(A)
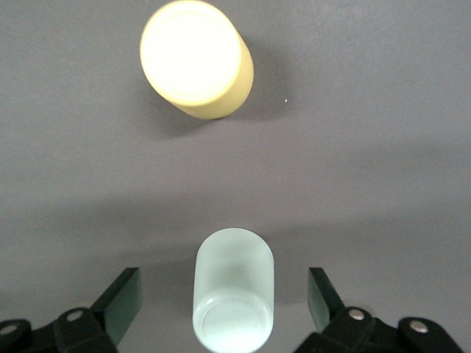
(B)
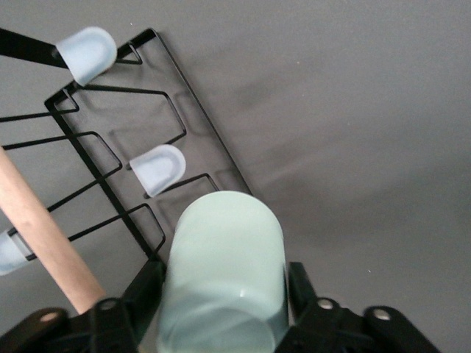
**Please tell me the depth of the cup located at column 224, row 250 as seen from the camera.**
about 0.132 m

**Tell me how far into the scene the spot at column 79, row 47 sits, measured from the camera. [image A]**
about 0.227 m

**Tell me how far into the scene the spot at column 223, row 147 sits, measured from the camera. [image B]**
about 0.285 m

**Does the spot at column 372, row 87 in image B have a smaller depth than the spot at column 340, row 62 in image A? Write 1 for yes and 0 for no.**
0

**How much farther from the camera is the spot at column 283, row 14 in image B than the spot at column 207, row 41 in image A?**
0.107 m

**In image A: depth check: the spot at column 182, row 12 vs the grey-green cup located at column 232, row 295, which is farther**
the grey-green cup located at column 232, row 295

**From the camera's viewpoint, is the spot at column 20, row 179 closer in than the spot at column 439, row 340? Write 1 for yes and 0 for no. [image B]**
1

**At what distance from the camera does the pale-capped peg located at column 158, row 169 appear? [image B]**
about 0.140 m

